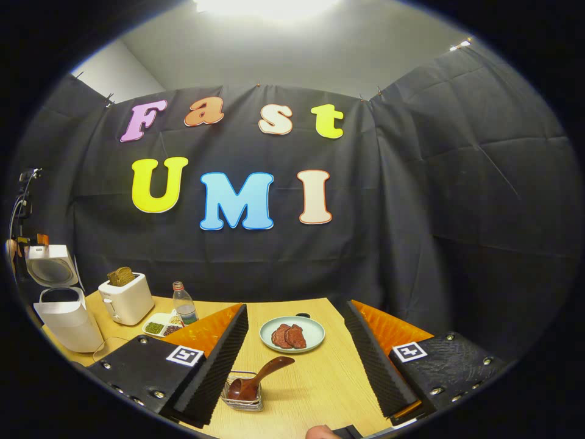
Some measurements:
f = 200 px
how far away is the surface at 171,223 from the surface at 389,181
In inches, please. Leave out the unit. Answer: 44.1
Which sits closer to the camera, the surface at 325,275 or the surface at 432,213, in this frame? Answer: surface at 432,213
What's the distance between the surface at 179,221 and the surface at 325,275, in inches? Leave out the unit. Answer: 30.8
Does the camera see the surface at 179,221 from a shorter distance than the surface at 446,186? True or false? Answer: false
What is the distance between the camera and the surface at 171,223, in inches? Leave out the unit. Answer: 33.2
i need the depth for the surface at 389,181
In inches, please. Leave out the unit. Answer: 35.5
